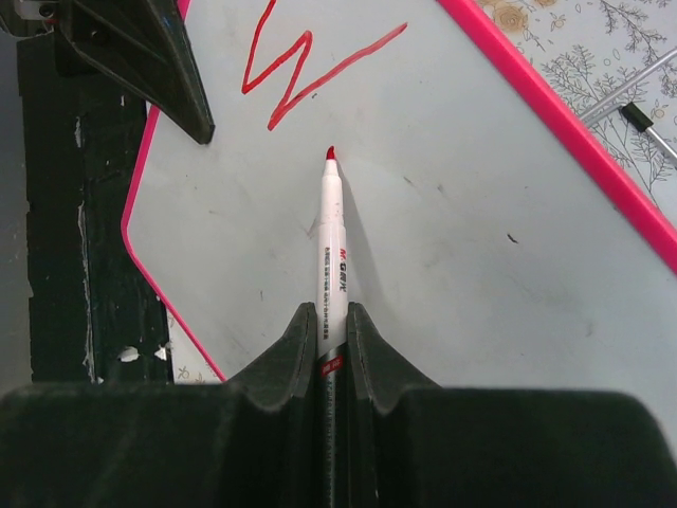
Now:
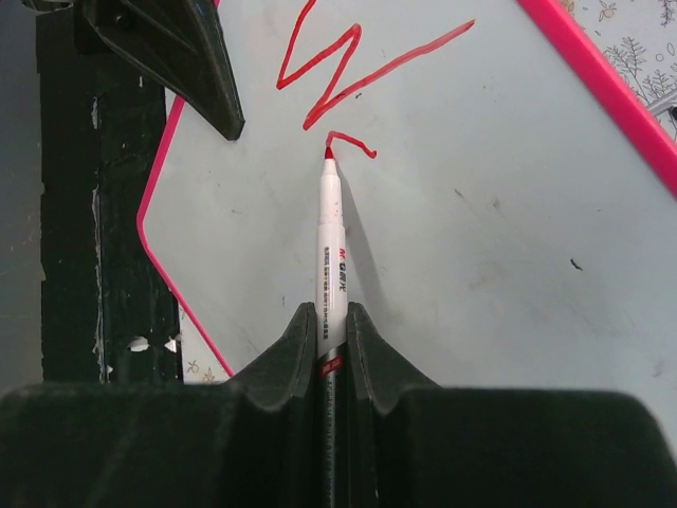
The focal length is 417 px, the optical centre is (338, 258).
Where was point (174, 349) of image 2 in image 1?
[164, 357]
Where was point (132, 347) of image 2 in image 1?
[122, 358]
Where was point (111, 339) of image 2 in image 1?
[101, 350]
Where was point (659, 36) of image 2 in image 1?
[605, 43]
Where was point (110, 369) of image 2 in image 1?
[101, 381]
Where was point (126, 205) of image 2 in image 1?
[112, 220]
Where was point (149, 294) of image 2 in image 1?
[138, 305]
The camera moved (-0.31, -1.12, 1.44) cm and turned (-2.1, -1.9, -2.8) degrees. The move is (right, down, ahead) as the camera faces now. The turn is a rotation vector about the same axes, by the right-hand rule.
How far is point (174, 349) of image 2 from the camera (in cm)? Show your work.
In image 1: (164, 357)
Lens distortion: small
Without the rotation = (164, 357) rotated by (2.1, 1.9, 2.8) degrees = (177, 332)
Disparity in y = 332 - 349 = -17 px
Pixels from centre = 332 - 258 = 74 px
Depth = (focal length · move down - pixels from centre · move ahead) / disparity = (417 · (-1.12) - 74 · 1.44) / (-17) = (-467.04 - 106.56) / (-17) = -573.6 / (-17) = 33.7 cm
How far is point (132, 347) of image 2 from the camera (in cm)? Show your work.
In image 1: (122, 358)
Lens distortion: small
Without the rotation = (122, 358) rotated by (2.1, 1.9, 2.8) degrees = (137, 330)
Disparity in y = 330 - 347 = -17 px
Pixels from centre = 330 - 258 = 72 px
Depth = (focal length · move down - pixels from centre · move ahead) / disparity = (417 · (-1.12) - 72 · 1.44) / (-17) = (-467.04 - 103.68) / (-17) = -570.72 / (-17) = 33.6 cm
